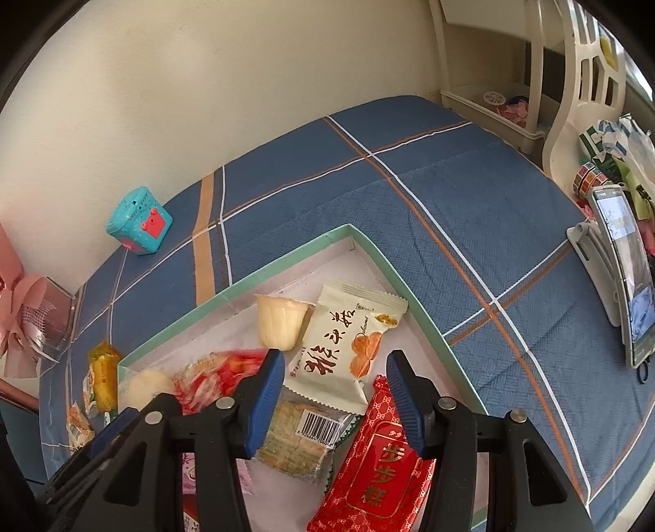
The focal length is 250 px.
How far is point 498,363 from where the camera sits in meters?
0.142

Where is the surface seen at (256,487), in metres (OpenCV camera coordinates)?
(-0.056, 0.149, 0.139)

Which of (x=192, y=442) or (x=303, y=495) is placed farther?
(x=303, y=495)

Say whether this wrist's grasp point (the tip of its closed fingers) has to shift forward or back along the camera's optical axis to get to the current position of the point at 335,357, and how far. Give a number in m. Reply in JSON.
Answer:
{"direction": "forward", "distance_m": 0.025}

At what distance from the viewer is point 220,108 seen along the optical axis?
0.956ft

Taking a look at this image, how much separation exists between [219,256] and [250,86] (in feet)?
0.913

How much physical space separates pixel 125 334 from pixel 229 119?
35.5cm

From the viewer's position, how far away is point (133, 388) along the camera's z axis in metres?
0.151

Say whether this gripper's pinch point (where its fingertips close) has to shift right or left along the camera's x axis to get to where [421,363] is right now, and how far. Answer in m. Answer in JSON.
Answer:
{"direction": "right", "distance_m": 0.059}

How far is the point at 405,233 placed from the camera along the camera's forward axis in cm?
20.9

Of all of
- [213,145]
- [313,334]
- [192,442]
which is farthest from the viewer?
[213,145]

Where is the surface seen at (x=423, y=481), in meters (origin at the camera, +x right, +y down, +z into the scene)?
(0.051, 0.107, 0.103)

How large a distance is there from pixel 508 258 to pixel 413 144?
7.51 inches

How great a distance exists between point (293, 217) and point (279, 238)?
0.028 meters

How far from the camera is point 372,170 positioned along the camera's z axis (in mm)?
259

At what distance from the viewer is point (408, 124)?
0.300 m

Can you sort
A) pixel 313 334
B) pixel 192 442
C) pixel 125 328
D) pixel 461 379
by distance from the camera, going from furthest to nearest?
pixel 125 328
pixel 313 334
pixel 461 379
pixel 192 442

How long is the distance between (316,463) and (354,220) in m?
0.200

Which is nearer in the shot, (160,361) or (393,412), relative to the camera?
(393,412)

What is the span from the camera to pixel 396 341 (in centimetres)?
17.0

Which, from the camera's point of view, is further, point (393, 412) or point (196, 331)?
point (196, 331)

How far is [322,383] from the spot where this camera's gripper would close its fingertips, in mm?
31

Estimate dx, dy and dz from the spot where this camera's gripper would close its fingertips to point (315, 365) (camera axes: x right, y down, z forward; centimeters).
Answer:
(-1.2, 1.3, 2.6)

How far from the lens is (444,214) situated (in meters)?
0.209

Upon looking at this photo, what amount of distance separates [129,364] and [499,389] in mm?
336

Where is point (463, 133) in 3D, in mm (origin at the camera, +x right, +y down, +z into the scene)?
(183, -216, 267)

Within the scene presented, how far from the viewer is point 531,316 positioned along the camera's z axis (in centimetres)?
14.8
